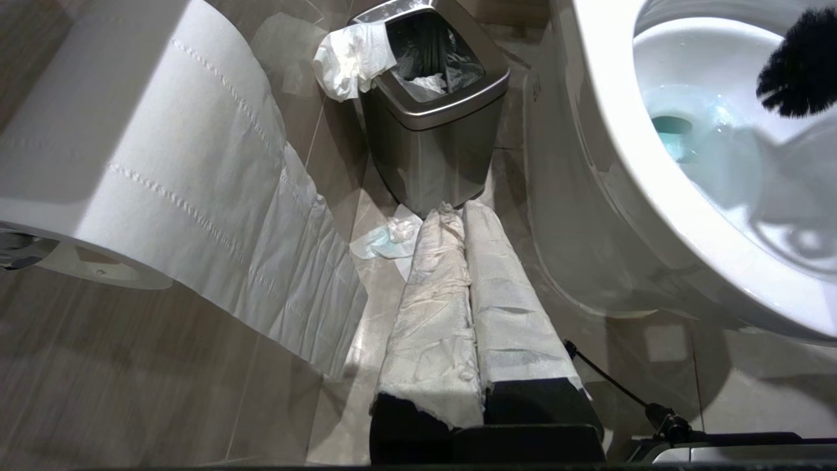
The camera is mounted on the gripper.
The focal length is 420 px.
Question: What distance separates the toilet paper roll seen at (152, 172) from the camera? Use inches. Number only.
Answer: 5.7

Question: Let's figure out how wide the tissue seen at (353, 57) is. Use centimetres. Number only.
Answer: 10.8

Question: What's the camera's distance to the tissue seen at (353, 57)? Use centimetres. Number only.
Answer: 57.3

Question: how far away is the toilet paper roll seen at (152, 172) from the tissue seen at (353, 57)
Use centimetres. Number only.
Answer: 48.7

